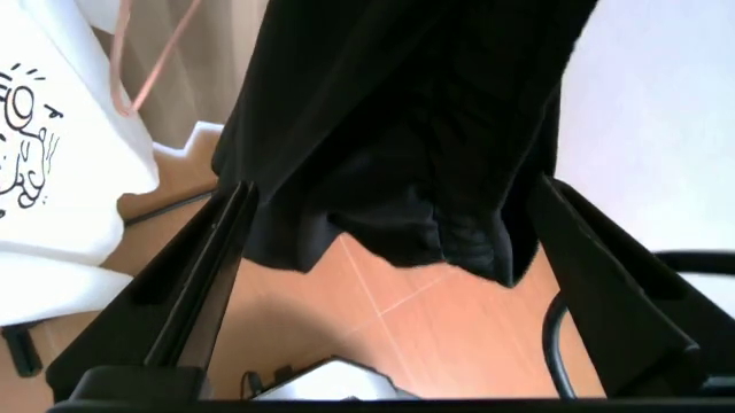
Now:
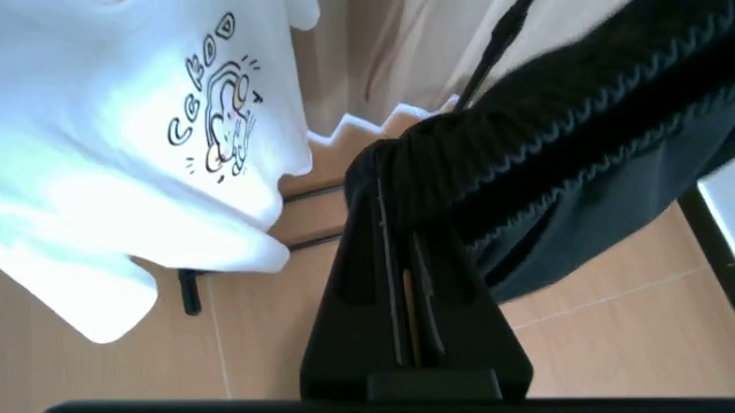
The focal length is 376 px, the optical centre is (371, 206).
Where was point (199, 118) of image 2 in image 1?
out of view
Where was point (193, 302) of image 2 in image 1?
[29, 360]
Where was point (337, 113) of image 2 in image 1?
[186, 121]
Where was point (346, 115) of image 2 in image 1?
[198, 122]
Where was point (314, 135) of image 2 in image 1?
[162, 148]
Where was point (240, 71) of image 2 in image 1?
[12, 83]
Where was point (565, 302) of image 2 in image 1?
[436, 277]
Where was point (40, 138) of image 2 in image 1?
out of view
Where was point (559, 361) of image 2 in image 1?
[437, 333]
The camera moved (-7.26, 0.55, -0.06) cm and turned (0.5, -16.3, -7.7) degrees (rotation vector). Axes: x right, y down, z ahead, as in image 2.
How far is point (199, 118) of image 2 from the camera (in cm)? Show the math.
In image 1: out of view, so can't triangulate
Depth ≈ 44.0 cm
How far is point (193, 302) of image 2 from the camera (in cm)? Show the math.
In image 1: (29, 360)
Lens distortion: too large to triangulate
Depth ≈ 111.6 cm
